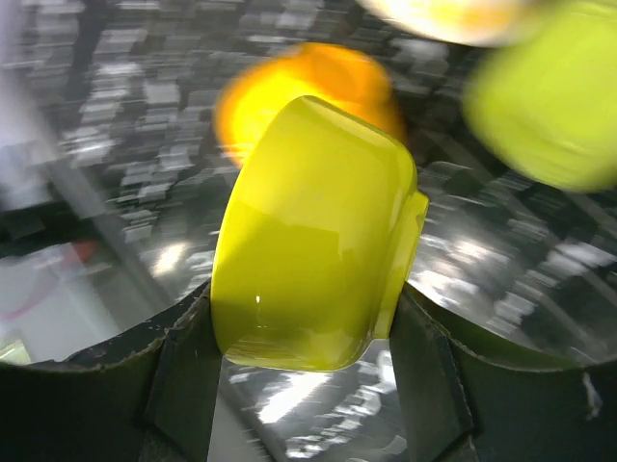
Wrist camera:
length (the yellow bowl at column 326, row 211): 9.0 cm
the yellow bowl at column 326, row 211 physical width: 6.1 cm
